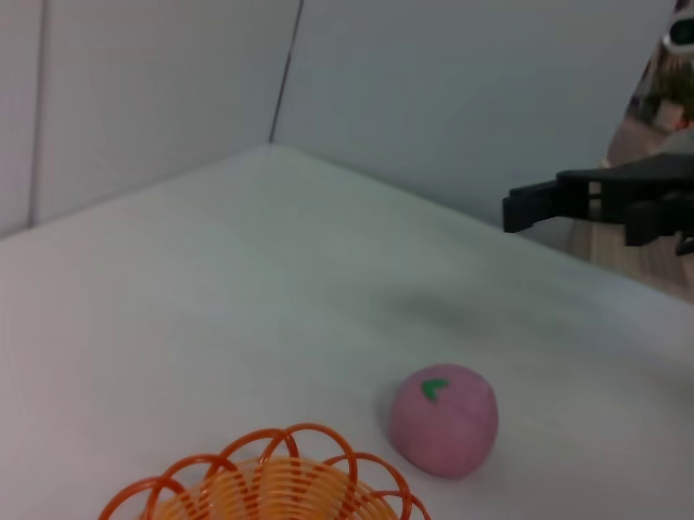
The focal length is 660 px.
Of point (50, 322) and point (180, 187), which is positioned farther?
point (180, 187)

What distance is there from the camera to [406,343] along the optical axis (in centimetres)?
50.0

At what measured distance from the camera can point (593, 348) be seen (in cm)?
58.1

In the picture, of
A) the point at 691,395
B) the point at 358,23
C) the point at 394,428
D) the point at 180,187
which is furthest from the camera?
the point at 358,23

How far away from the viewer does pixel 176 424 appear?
1.174 ft

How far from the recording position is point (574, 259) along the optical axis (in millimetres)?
772

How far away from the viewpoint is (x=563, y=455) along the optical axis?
43.0cm

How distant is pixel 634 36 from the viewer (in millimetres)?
707

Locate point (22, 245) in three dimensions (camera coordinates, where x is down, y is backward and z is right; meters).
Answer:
(-0.013, -0.475, -0.226)

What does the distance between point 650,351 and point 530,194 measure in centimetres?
28.4

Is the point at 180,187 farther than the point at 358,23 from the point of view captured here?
No

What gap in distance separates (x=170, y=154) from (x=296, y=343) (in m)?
0.28

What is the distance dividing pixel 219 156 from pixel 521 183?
35.6cm

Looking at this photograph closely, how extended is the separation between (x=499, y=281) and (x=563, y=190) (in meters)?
0.25

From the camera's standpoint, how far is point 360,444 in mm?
384

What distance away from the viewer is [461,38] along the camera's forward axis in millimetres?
754

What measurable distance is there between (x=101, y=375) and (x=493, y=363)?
0.29 metres

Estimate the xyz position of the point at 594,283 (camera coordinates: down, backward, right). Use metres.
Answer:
(0.022, -0.721, 0.276)

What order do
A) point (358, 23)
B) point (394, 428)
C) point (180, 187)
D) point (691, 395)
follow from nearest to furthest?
1. point (394, 428)
2. point (691, 395)
3. point (180, 187)
4. point (358, 23)

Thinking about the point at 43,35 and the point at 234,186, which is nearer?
the point at 43,35

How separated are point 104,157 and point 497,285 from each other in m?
0.38

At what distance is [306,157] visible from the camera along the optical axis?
84.1cm

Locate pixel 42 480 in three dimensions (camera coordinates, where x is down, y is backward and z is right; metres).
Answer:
(0.099, -0.303, -0.135)
